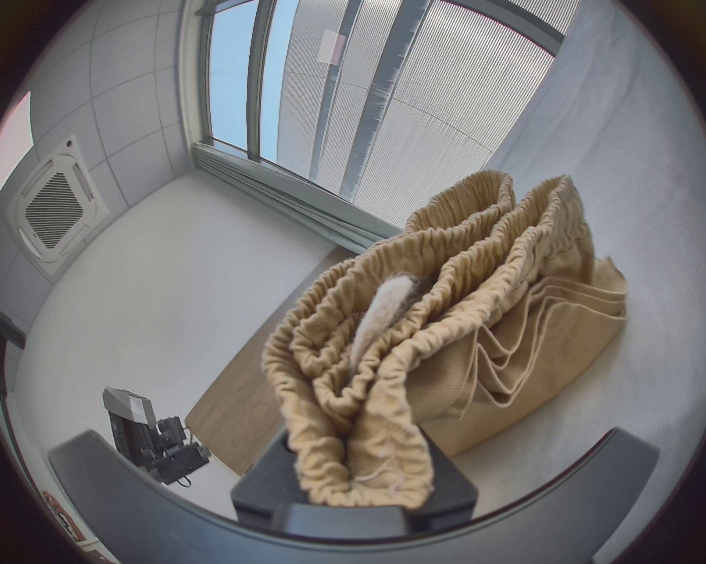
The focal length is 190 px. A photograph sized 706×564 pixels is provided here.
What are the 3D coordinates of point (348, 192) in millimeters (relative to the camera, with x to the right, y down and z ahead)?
(-29, -590, 1186)

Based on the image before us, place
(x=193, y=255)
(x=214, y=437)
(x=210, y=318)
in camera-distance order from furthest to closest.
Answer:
(x=193, y=255)
(x=210, y=318)
(x=214, y=437)

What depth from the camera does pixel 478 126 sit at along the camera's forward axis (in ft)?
1.984

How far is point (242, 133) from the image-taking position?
1.338m

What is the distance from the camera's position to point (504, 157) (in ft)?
1.325

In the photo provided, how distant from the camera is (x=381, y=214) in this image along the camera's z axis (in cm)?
116.6

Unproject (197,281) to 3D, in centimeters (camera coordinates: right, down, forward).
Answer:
(-101.3, -1.0, 103.3)

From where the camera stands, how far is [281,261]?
1260mm

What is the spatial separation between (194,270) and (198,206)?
752 millimetres

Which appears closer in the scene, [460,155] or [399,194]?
[460,155]

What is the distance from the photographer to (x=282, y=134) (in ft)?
3.738

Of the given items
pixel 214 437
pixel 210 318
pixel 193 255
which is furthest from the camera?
pixel 193 255

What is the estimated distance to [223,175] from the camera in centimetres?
147.7

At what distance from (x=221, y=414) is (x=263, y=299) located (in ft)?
2.173

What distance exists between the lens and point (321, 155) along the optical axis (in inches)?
43.48

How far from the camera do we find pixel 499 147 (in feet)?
1.667

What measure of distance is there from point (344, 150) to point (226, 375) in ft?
4.600

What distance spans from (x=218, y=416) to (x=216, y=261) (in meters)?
0.962

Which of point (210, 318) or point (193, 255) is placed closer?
point (210, 318)

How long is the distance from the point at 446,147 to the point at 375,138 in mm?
382

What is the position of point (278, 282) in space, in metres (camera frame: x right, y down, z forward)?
(-0.470, 0.002, 1.167)

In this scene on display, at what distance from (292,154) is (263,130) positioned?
1.309ft

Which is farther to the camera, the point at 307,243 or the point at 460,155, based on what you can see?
the point at 307,243
